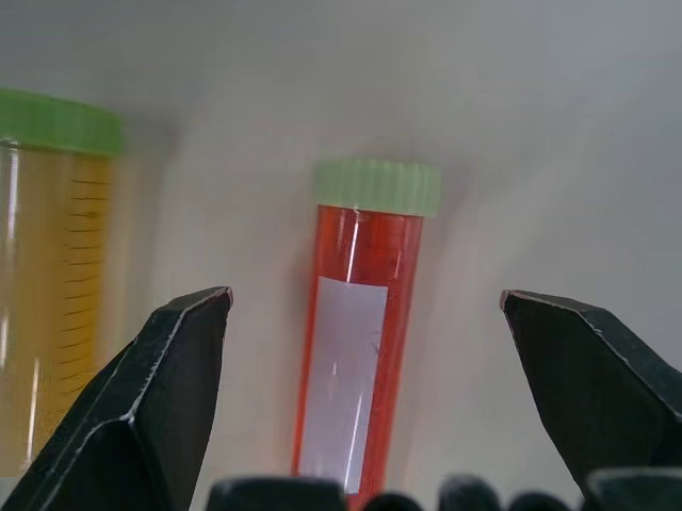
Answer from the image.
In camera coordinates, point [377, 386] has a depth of 121 millimetres.
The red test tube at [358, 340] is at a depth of 116 millimetres.
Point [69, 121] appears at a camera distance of 103 millimetres.
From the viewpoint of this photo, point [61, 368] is 118 millimetres away.
